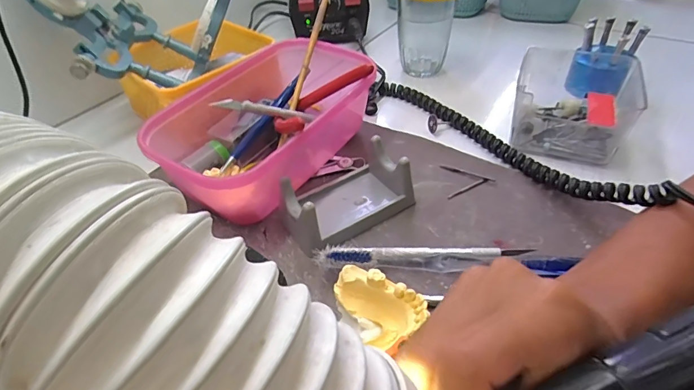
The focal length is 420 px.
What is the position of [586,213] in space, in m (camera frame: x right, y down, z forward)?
(0.180, 0.014, 0.318)

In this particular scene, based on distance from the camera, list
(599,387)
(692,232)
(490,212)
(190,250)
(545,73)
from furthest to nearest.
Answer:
(545,73)
(490,212)
(692,232)
(599,387)
(190,250)

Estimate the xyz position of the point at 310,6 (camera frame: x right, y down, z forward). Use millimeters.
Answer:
(-46, -236, 529)

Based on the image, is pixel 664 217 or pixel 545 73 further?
pixel 545 73

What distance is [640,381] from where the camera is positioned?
5.45 inches

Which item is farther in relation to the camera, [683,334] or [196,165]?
[196,165]

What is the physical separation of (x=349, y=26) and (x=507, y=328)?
1.570 feet

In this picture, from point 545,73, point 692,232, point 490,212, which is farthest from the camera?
point 545,73

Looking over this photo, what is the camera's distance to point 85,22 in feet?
1.265

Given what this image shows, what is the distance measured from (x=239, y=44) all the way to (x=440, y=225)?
0.306 meters

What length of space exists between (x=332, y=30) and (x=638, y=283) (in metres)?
0.468

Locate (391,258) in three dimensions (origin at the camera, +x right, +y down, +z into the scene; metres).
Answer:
(0.031, 0.044, 0.287)

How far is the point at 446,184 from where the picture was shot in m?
0.351

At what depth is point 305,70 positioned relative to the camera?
1.253ft

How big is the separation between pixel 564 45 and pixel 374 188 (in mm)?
441

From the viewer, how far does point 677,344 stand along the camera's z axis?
14.2 cm

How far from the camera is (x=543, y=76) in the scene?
0.407 meters

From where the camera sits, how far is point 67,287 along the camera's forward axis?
3.25 inches

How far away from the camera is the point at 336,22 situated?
555mm

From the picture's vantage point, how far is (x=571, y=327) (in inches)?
5.85

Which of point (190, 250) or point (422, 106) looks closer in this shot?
point (190, 250)

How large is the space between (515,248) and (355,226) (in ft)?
0.377
